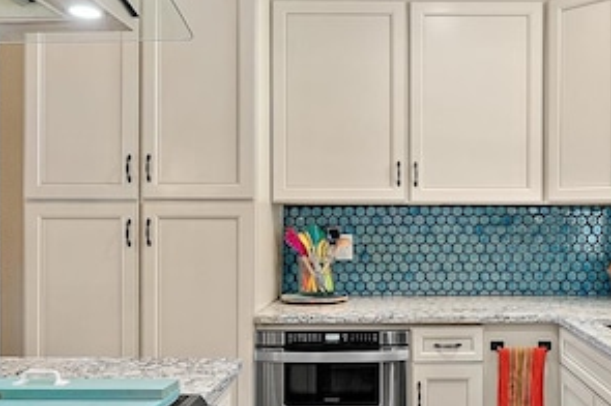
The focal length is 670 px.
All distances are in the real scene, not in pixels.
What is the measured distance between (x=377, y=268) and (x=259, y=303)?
0.71 meters

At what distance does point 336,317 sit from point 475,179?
3.07 feet

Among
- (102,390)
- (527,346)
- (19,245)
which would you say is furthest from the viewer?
(19,245)

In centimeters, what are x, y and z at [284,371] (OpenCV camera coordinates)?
(-8, 72, 283)

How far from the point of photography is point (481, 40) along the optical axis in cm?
306

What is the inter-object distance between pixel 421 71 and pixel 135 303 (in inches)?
64.7

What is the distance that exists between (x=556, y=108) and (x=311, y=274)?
1390 mm

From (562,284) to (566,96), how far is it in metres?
0.96

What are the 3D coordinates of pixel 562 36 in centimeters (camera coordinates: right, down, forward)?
(118, -76, 294)

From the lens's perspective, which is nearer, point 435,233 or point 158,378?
point 158,378

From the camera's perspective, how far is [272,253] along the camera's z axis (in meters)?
3.28

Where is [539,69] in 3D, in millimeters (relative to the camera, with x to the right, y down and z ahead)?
(1092, -622, 3000)

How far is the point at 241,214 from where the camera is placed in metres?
2.94

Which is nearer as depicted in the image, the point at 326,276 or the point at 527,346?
the point at 527,346

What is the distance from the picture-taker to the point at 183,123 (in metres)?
3.01

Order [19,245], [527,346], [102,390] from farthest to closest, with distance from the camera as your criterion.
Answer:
[19,245] > [527,346] > [102,390]

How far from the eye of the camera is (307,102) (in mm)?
3187

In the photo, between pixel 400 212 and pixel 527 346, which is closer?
pixel 527 346

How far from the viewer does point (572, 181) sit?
9.47 feet

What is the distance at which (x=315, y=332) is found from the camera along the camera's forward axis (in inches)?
111

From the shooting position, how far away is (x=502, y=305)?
116 inches

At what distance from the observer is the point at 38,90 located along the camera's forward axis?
10.2 feet

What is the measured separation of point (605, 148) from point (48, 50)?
2.44m
